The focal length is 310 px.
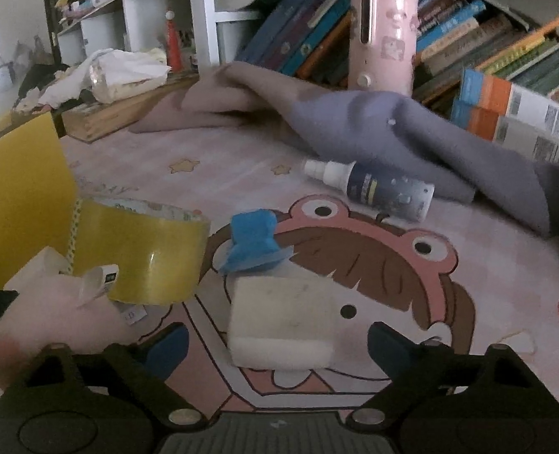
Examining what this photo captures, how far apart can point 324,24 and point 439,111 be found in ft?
0.71

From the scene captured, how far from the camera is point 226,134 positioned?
15.57 inches

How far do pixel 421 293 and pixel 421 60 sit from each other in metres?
0.33

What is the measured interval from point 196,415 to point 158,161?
34.0 cm

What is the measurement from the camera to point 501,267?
0.20 m

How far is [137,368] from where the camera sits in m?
0.07

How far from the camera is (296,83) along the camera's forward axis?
0.34 m

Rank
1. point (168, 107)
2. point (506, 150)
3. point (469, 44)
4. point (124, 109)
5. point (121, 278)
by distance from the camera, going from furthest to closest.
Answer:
point (124, 109) > point (168, 107) > point (469, 44) > point (506, 150) > point (121, 278)

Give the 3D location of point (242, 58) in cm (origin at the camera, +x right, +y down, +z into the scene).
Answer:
(-6.8, -32.0, 52.7)

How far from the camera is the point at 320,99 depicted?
0.30 meters

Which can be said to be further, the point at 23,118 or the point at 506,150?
the point at 23,118

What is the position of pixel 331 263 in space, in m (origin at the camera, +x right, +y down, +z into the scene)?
(0.036, 0.025, 0.209)

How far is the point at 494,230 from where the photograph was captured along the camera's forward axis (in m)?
0.23

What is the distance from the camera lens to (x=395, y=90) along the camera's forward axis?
33.0 cm

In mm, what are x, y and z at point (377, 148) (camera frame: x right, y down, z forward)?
(87, -72, 265)

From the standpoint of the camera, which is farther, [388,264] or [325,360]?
[388,264]

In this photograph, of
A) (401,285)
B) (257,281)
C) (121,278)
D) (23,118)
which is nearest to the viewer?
(121,278)

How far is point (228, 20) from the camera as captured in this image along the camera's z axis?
0.46m

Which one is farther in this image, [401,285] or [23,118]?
[23,118]

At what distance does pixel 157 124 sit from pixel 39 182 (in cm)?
26.5

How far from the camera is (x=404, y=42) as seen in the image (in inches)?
11.64

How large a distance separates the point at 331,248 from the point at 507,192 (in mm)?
183

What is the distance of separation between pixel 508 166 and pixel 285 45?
394mm
